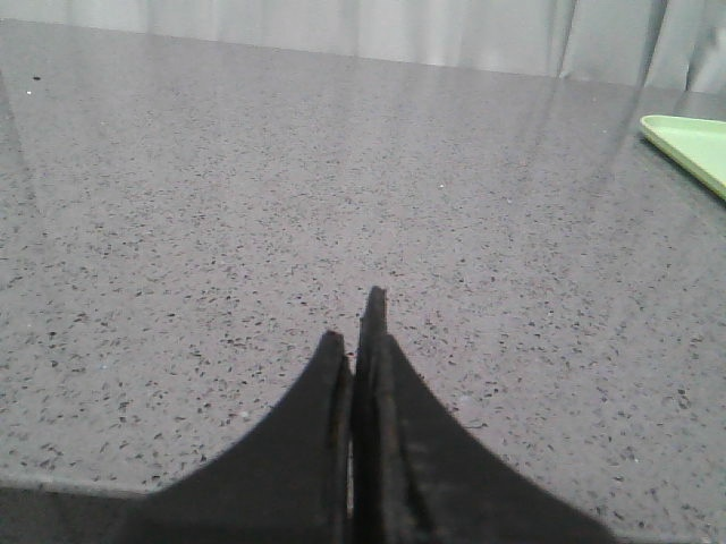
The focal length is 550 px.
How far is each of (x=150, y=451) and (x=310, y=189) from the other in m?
0.20

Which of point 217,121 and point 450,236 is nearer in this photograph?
point 450,236

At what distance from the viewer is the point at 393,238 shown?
30.2cm

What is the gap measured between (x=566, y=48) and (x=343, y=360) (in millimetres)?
697

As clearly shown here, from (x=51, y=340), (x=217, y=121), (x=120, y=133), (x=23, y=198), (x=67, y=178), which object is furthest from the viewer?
(x=217, y=121)

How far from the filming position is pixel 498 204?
0.35 m

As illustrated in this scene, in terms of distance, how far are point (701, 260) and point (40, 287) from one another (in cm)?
33.3

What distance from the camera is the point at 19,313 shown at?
0.22 m

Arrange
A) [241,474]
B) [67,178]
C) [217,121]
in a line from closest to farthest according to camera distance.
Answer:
[241,474] → [67,178] → [217,121]

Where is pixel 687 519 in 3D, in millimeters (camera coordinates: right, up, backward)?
(96, -81, -166)

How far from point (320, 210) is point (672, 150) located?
30.5cm

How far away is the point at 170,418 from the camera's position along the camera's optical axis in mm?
181

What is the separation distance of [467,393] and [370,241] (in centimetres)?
11.3

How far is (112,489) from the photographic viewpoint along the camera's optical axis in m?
0.16

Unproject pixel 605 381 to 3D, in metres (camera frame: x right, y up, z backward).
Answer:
(0.093, -0.052, -0.217)

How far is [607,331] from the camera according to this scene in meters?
0.25

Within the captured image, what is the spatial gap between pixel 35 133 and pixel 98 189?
4.25 inches

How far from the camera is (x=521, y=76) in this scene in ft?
2.30

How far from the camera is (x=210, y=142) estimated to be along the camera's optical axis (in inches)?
15.85

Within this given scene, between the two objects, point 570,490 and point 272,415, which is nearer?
point 272,415

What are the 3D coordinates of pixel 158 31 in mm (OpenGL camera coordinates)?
(-261, 274, -711)

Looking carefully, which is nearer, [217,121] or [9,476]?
[9,476]

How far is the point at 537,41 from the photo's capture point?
69.8 centimetres
